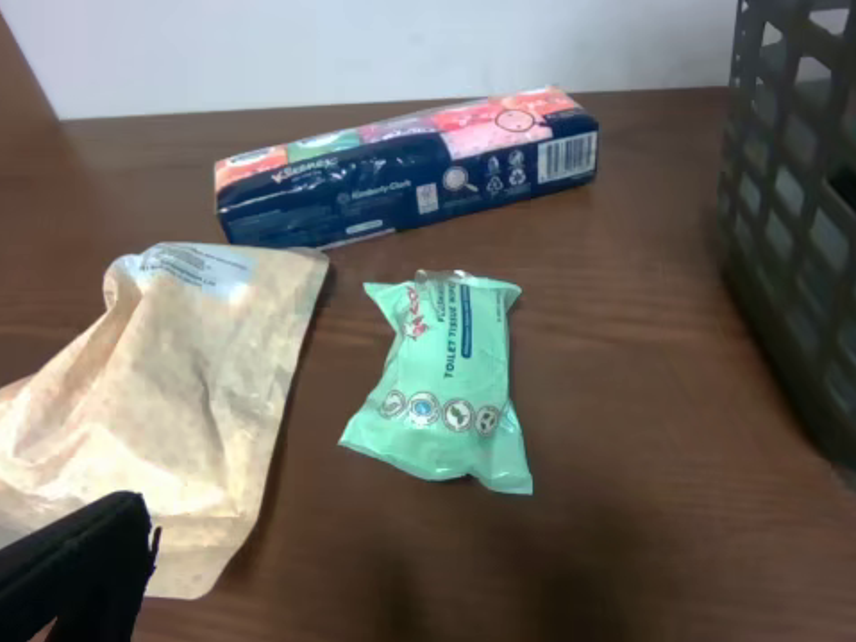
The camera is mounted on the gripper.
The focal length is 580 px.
1. open gripper how much for the tissue packet at 392,176? Use a full sentence.
The true width of the tissue packet at 392,176 is 7.7 cm.
2. The tissue packet at 392,176: how long? Use a full sentence.
In real life, the tissue packet at 392,176 is about 26.6 cm long.
3. Camera-to-teal packet at 433,426 range? Use a full sentence.
Relative to the camera, the teal packet at 433,426 sits at a depth of 24.7 cm.
